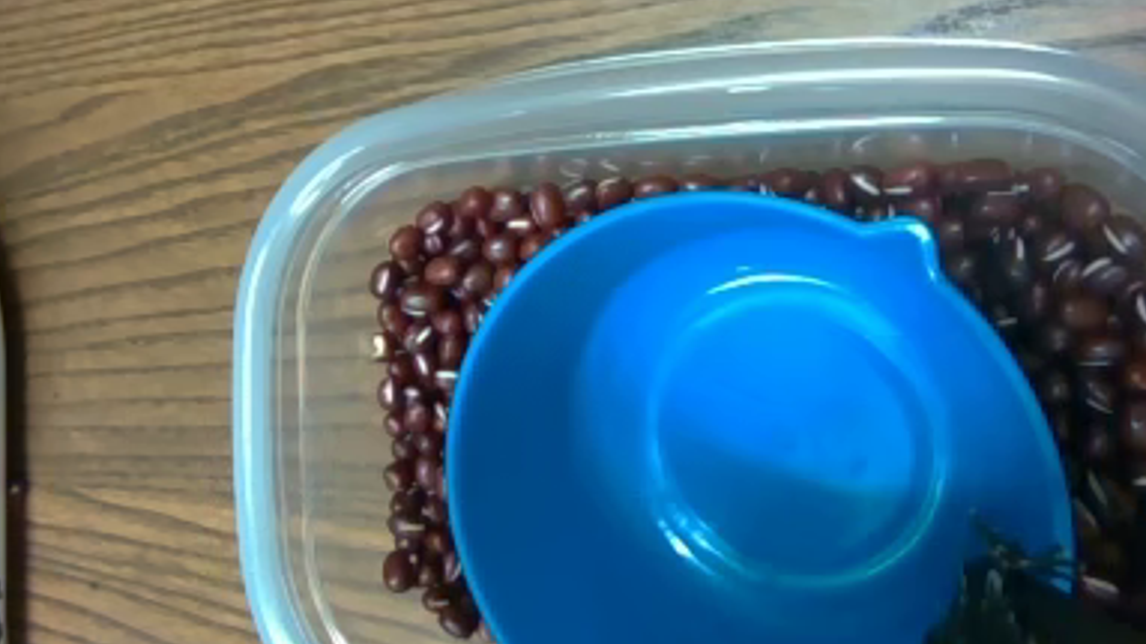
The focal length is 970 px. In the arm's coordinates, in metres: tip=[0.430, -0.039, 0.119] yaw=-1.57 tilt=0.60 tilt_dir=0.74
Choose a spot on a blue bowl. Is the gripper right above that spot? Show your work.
Blue bowl: pixel (746, 417)
Spot straight below the gripper: (685, 444)
Error right in the image ≈ 0.011 m
Error up in the image ≈ 0.006 m
Image right, in the arm's axes = (cos(yaw), sin(yaw)) = (cos(-1.57), sin(-1.57)) = (0.001, -1.000)
Image up, in the arm's axes = (-sin(yaw), cos(yaw)) = (1.000, 0.001)
Move = error right × image right + error up × image up = 0.011 × (0.001, -1.000) + 0.006 × (1.000, 0.001) = (0.006, -0.011) m
Target = tip + move = (0.430, -0.039) + (0.006, -0.011) = (0.436, -0.050) m
Length of the move = √(0.006² + (-0.011)²) = 0.013 m
Lined up (within 0.02 m)? 0.013 < 0.02, so yes
